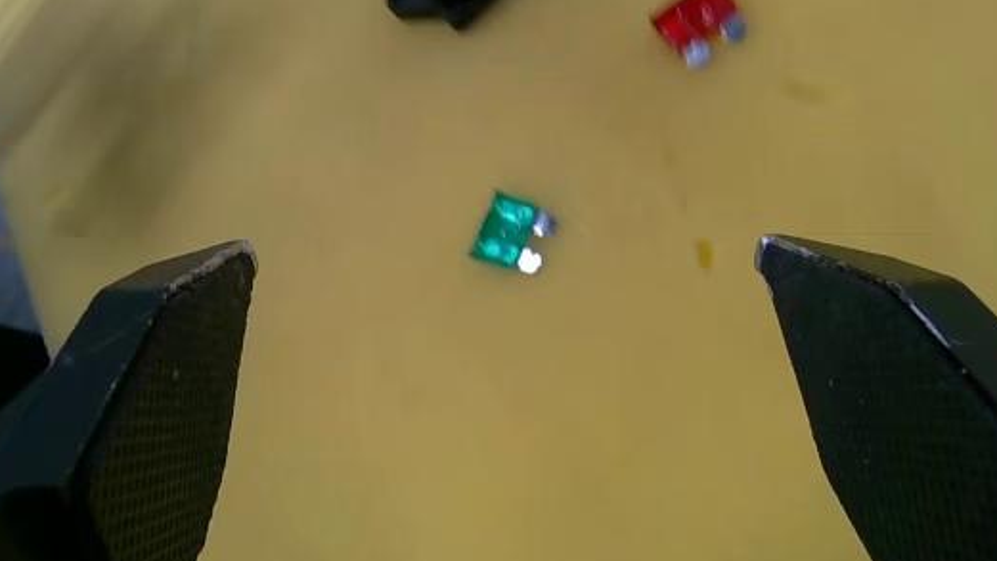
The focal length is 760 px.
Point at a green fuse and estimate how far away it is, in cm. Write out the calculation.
Pixel: (515, 221)
Endpoints: (502, 265), (528, 201)
Apparent size = √((528 - 502)² + (265 - 201)²) = 69 px
Physical size ≈ 1.8 cm
Distance = focal length · physical size / apparent size = 760 · 1.8 / 69 = 19.8 cm
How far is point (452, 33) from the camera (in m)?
0.240
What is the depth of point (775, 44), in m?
0.179
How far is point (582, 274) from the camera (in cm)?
18.4
